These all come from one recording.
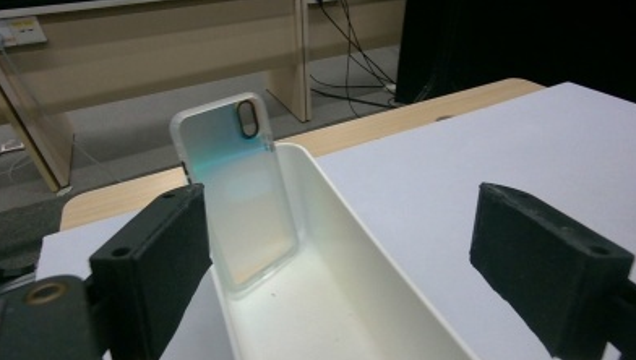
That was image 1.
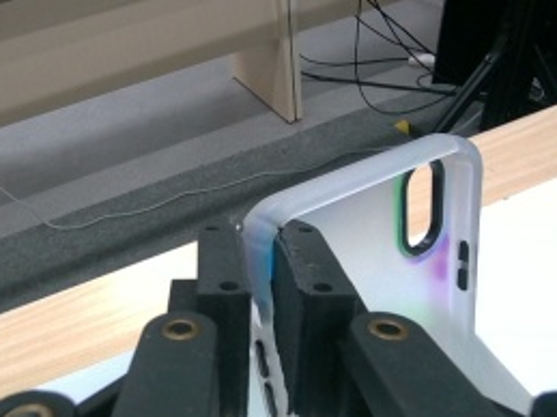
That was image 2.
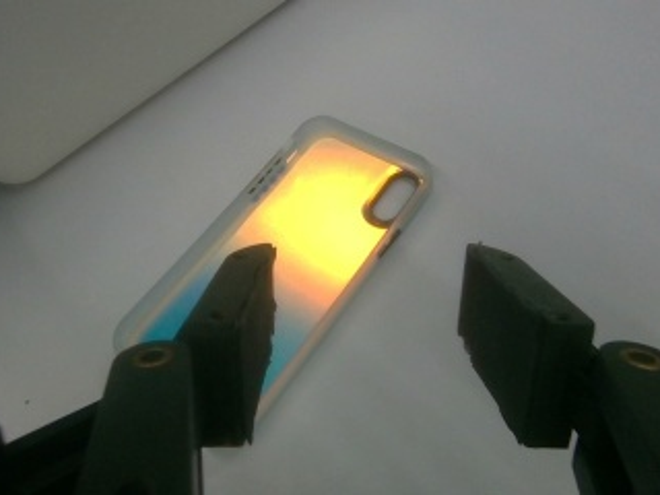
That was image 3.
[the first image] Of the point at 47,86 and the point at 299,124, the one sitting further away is the point at 299,124.
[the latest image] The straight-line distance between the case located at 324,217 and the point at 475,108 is 0.3 feet.
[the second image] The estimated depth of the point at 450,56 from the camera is 4.7 feet.
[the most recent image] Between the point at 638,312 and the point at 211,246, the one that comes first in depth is the point at 638,312.
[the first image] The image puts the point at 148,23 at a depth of 4.4 feet.
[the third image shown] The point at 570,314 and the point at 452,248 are 0.4 feet apart.
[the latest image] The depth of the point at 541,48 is 0.8 feet.
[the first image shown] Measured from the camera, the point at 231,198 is 0.9 feet away.
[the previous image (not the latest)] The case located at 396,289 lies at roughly 0.5 feet from the camera.
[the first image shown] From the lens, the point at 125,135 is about 6.0 feet away.
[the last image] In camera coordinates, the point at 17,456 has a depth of 0.2 feet.
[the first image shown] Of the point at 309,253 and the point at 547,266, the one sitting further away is the point at 309,253.
